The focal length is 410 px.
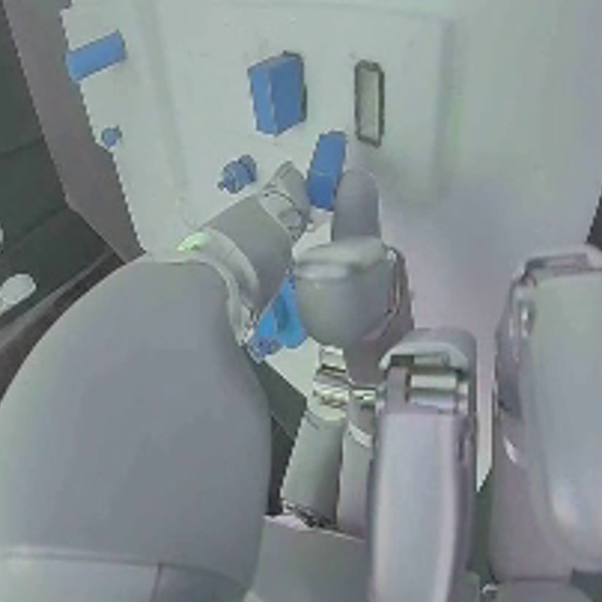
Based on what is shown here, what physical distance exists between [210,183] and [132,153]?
8.8 cm

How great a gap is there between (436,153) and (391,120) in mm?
18

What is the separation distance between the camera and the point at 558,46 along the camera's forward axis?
8.7cm

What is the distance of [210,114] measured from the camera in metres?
0.214

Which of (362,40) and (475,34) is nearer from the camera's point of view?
(475,34)

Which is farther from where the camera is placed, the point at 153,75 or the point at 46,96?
the point at 46,96

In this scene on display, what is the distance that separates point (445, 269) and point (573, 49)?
0.082 m

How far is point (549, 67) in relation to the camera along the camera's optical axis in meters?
0.092

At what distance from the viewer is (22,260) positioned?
113.2cm

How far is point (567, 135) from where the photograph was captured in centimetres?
9.7

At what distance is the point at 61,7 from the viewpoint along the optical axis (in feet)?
1.017

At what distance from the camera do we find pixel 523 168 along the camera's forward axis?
111 millimetres

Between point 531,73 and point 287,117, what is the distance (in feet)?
0.291

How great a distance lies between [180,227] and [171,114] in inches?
3.77

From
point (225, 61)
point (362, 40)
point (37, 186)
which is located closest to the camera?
point (362, 40)

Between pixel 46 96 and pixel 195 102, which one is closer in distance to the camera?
pixel 195 102

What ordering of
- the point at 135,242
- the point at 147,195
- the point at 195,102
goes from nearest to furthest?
the point at 195,102
the point at 147,195
the point at 135,242

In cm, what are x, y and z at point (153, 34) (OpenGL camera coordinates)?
(-8.6, 12.9, -21.1)

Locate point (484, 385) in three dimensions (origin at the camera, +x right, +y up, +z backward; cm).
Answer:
(8.1, -3.0, -16.7)

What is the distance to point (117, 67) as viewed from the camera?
24.5 centimetres

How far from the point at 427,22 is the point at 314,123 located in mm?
61

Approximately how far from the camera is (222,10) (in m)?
0.164

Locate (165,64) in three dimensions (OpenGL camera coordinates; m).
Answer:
(-0.082, 0.117, -0.221)
